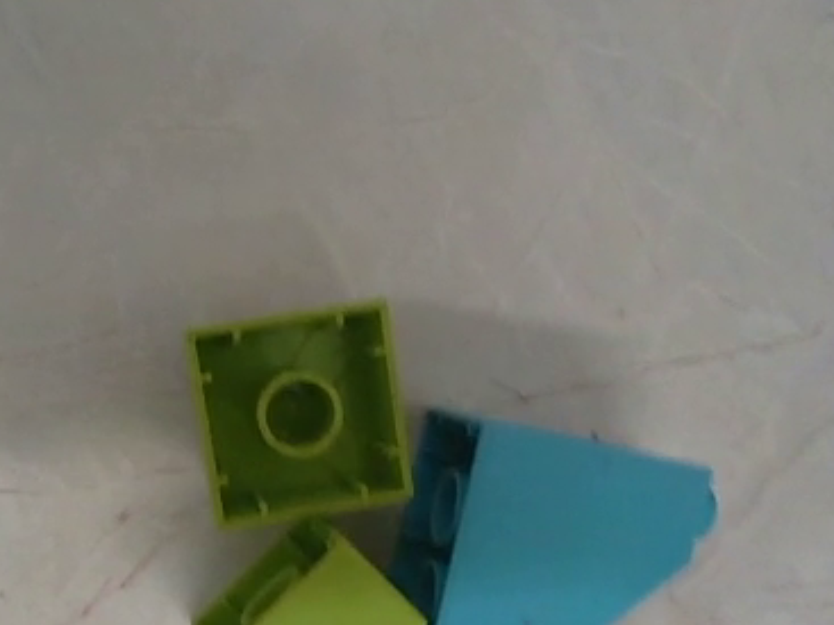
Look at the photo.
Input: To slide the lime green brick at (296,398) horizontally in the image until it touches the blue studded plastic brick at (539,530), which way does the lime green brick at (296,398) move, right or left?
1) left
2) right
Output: 2
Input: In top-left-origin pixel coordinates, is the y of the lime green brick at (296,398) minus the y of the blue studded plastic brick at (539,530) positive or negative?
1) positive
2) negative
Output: 2
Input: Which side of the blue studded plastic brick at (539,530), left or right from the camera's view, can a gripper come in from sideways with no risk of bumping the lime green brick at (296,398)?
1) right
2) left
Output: 1
